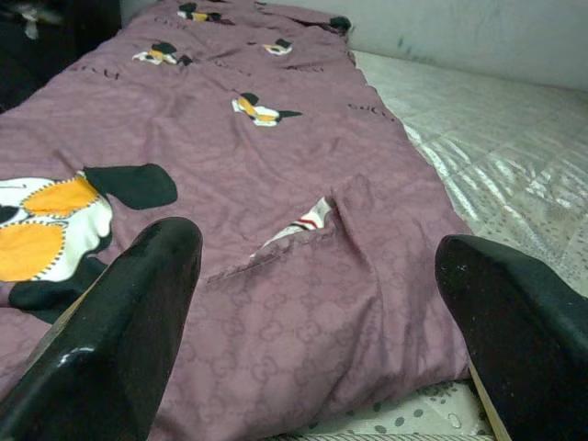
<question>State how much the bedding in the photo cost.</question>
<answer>Can't tell from the photo</answer>
<question>Which one is more distant from the lens: the purple blanket at pixel (275, 165) or the point at (544, 205)?</question>
<answer>point at (544, 205)</answer>
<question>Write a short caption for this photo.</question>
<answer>Cartoon-print bedding between gripper fingers</answer>
<question>The point at (115, 106) further away than the point at (424, 399)? (yes/no)</question>
<answer>yes</answer>
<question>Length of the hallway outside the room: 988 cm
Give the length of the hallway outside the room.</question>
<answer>988 cm</answer>
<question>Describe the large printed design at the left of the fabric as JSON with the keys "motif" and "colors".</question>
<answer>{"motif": "cartoon dog-like face", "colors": ["white", "orange", "black"]}</answer>
